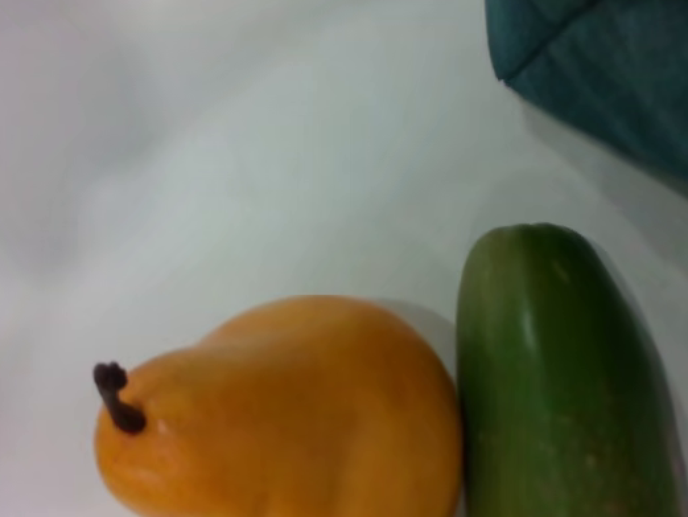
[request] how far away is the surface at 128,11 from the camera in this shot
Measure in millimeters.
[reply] ~287 millimeters
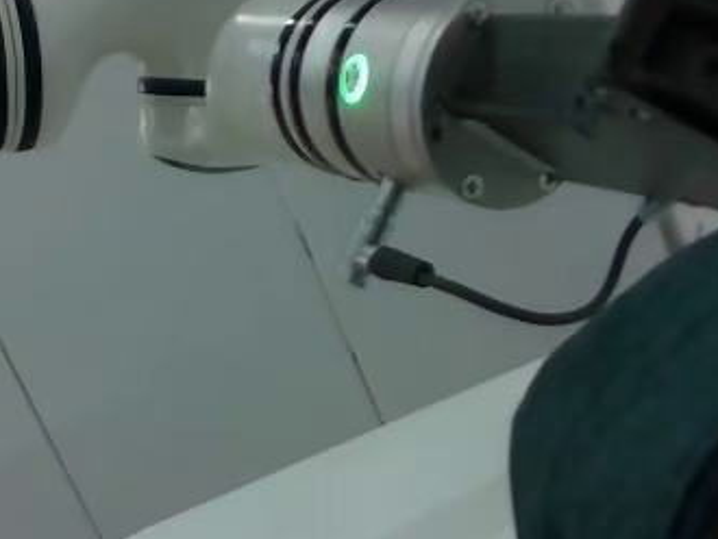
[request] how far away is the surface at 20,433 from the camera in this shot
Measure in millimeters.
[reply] ~1403 millimeters
